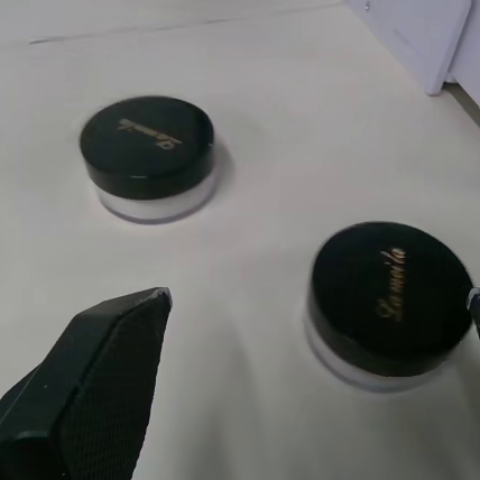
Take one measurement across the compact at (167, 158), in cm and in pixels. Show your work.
Actual span ≈ 4.8 cm
Opposite edges: (85, 162), (213, 156)
Apparent span = √((213 - 85)² + (162 - 156)²) = 128 px
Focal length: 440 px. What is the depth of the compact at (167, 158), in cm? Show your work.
Depth = focal length × actual span / apparent span = 440 × 4.8 / 128 = 16.5 cm
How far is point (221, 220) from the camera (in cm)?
18.7
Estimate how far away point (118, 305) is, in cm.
8.2
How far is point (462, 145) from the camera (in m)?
0.22
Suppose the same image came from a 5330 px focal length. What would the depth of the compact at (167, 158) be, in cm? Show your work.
Depth = focal length × actual span / apparent span = 5330 × 4.8 / 128 = 199.9 cm
